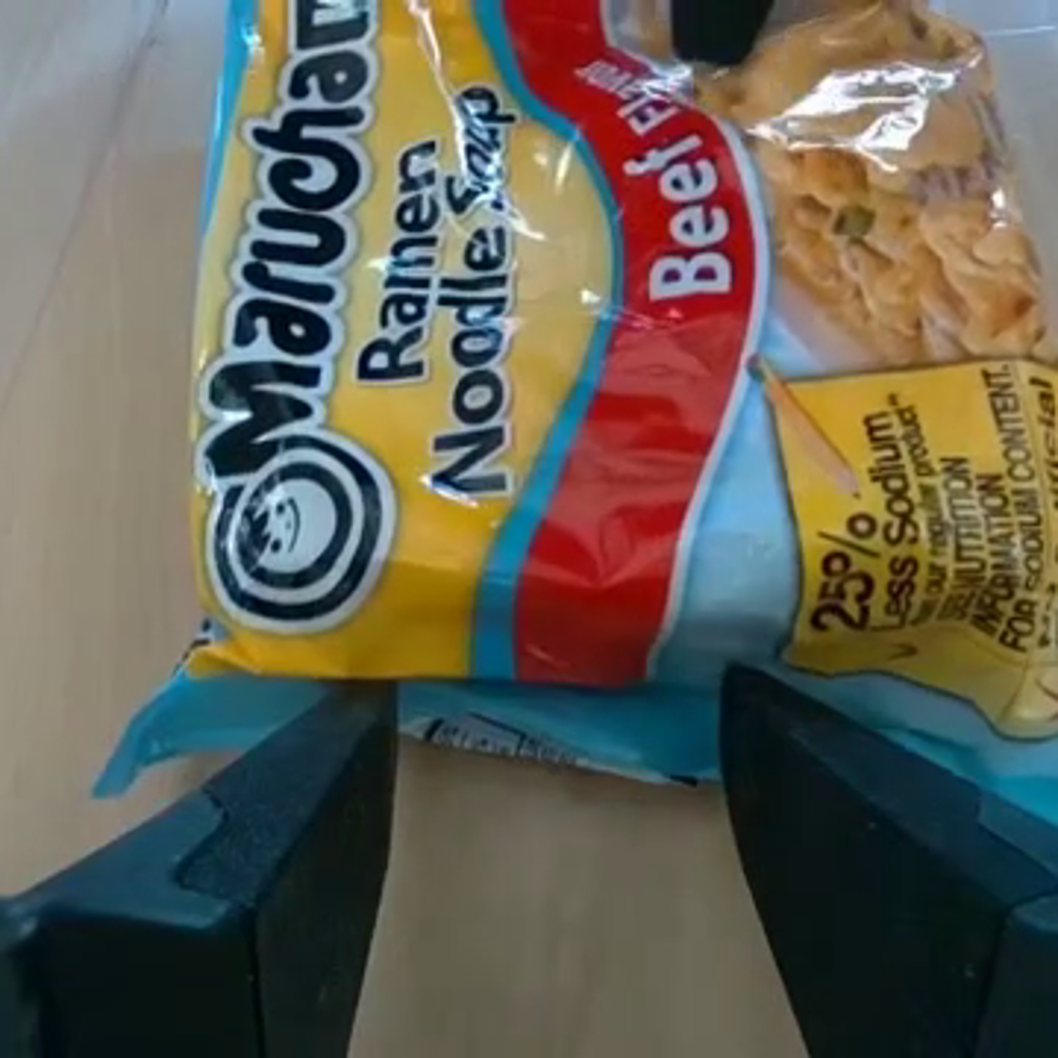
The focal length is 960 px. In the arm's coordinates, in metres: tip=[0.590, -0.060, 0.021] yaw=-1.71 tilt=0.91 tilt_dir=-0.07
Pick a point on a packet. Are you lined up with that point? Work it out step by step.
Packet: pixel (645, 436)
Spot straight below the gripper: (555, 704)
Offset right in the picture ≈ 0.011 m
Offset up in the picture ≈ 0.022 m
Picture right, in the arm's axes = (cos(yaw), sin(yaw)) = (cos(-1.71), sin(-1.71)) = (-0.139, -0.990)
Picture up, in the arm's axes = (-sin(yaw), cos(yaw)) = (0.990, -0.139)
Move = offset right · picture right + offset up · picture up = 0.011 · (-0.139, -0.990) + 0.022 · (0.990, -0.139) = (0.020, -0.014) m
New position = tip + move = (0.590, -0.060) + (0.020, -0.014) = (0.610, -0.074) m
Length of the move = √(0.020² + (-0.014)²) = 0.024 m
Lined up (within 0.02 m)? 0.024 ≥ 0.02, so no
